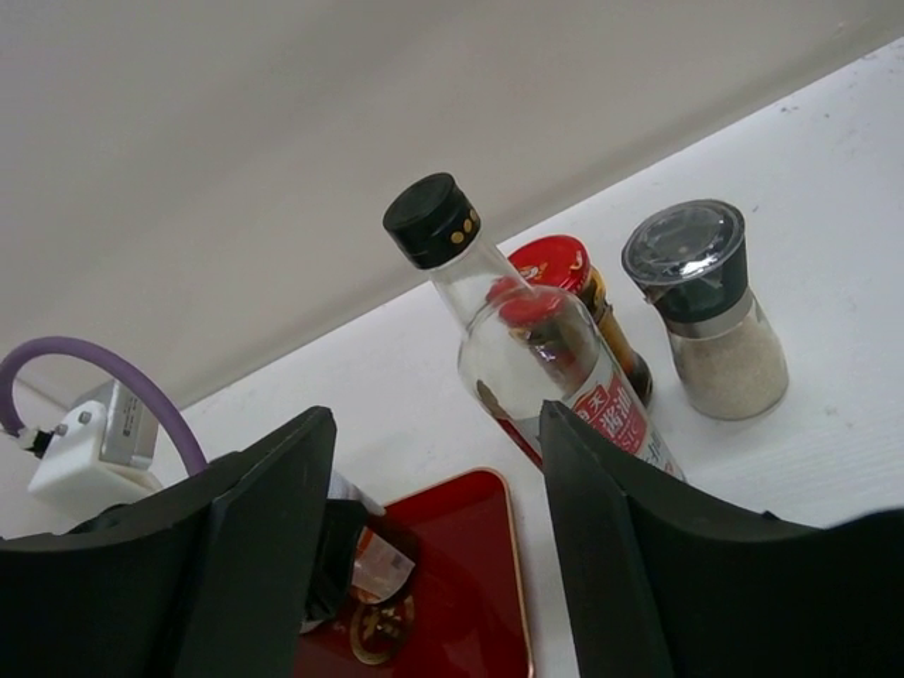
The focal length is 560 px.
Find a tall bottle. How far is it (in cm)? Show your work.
Location: (531, 349)
Edges: (463, 379), (585, 308)
Size in the image = √((585 − 463)² + (379 − 308)²) = 141 px
Real size ≈ 6.2 cm
Distance = focal length × real size / size in the image = 560 × 6.2 / 141 = 24.6 cm
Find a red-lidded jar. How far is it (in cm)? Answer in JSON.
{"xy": [557, 262], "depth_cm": 32.4}
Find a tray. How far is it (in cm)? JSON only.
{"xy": [459, 625], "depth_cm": 35.5}
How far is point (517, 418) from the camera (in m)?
0.24
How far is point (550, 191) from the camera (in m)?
0.62
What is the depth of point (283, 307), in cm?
73.7
